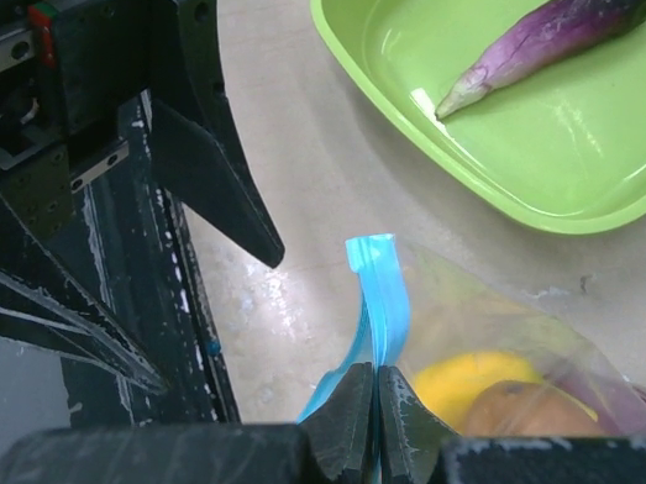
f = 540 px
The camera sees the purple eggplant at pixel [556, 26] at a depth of 34.5 cm.
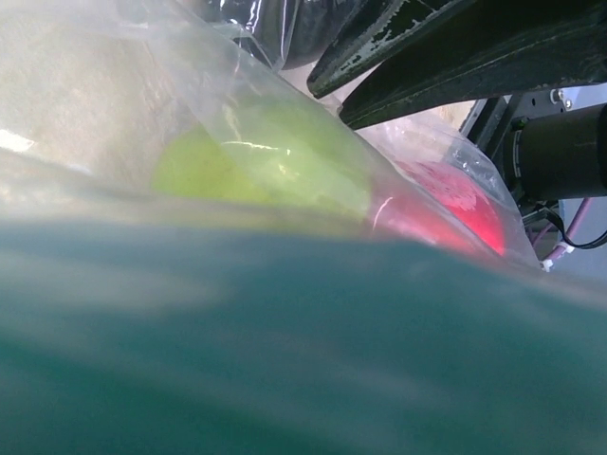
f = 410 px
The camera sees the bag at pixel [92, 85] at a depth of 14.3 cm.
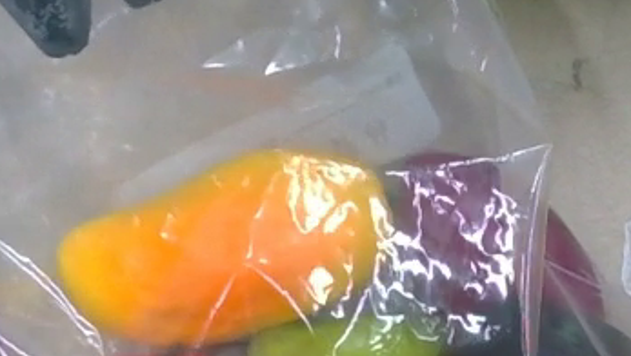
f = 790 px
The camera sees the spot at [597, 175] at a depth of 29.6 cm.
